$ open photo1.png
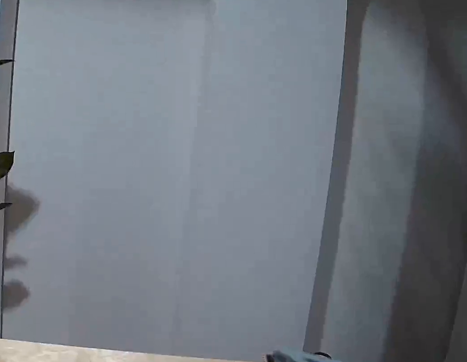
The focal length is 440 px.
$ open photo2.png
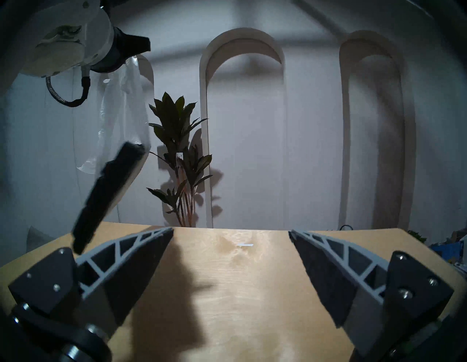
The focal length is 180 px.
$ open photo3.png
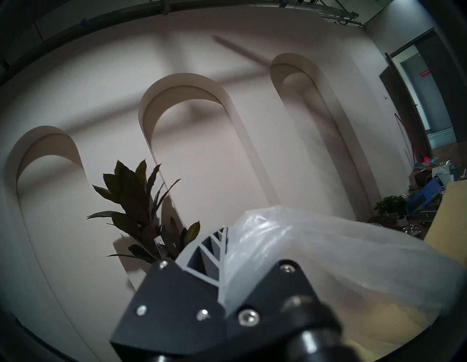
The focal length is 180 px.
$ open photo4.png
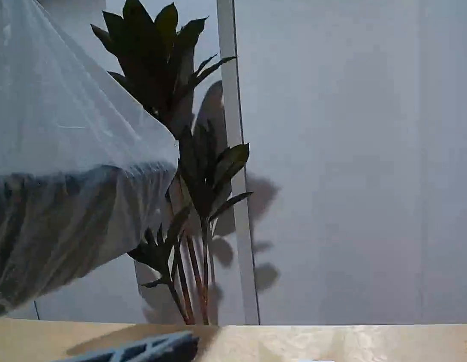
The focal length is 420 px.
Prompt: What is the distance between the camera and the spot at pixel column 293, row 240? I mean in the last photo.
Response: 190cm.

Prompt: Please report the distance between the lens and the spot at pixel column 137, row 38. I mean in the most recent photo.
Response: 147cm.

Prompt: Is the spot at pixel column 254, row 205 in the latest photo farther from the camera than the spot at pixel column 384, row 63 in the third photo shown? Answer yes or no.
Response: No.

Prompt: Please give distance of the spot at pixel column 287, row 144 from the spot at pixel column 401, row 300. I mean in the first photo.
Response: 94cm.

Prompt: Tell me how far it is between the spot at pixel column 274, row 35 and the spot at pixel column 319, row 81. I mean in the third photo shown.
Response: 77cm.

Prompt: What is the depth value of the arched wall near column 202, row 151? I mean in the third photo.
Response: 158cm.

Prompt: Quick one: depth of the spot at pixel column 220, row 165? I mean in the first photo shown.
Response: 168cm.

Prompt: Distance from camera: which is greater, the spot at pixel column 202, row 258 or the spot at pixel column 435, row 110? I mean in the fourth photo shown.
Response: The spot at pixel column 202, row 258.

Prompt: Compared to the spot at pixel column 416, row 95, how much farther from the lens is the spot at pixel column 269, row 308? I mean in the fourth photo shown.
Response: 33cm.

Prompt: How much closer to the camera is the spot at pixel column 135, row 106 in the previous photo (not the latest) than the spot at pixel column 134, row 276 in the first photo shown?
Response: 51cm.

